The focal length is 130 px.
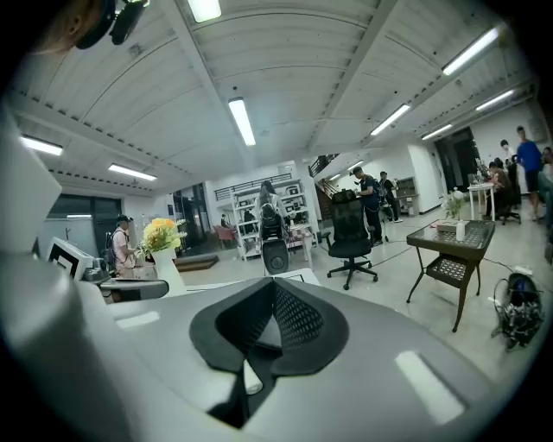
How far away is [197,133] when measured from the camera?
2050mm

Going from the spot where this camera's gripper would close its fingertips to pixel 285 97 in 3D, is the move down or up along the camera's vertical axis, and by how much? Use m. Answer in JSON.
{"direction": "up", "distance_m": 2.055}

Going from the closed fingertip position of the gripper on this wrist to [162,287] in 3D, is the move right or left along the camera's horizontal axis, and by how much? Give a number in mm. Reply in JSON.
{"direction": "left", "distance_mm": 165}

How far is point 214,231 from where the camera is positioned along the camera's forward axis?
453.7cm

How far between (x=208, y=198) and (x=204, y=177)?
760mm

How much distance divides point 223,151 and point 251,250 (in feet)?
9.20

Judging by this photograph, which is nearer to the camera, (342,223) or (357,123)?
(342,223)

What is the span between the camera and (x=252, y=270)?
103.97 inches

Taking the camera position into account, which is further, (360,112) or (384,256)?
(360,112)

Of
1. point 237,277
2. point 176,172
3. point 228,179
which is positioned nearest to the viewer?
point 237,277

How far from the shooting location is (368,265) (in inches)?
64.41

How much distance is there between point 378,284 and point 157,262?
1.98 metres

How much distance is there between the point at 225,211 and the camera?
436.9 cm

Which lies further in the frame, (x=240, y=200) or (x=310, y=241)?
(x=240, y=200)

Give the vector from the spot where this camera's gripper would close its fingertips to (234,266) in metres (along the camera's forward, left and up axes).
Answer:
(2.971, 1.032, -1.192)

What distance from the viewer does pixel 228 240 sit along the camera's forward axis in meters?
4.61

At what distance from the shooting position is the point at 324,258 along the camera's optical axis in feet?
7.88

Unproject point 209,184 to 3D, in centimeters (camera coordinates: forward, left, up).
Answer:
(426.7, 235.6, 115.7)

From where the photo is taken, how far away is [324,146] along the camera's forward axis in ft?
12.39

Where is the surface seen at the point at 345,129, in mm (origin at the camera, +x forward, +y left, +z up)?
(2909, -1877, 2363)

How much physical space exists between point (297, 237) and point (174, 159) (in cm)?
336.9

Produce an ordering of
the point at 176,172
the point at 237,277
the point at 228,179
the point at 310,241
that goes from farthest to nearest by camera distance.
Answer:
1. the point at 228,179
2. the point at 176,172
3. the point at 237,277
4. the point at 310,241

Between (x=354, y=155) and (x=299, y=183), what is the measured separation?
106.33 inches

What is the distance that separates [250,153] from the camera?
11.359ft

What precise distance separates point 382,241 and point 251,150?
3921mm

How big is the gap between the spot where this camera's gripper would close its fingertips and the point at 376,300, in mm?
1590

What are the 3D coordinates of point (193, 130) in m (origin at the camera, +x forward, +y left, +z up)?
(1.941, 1.534, 1.614)
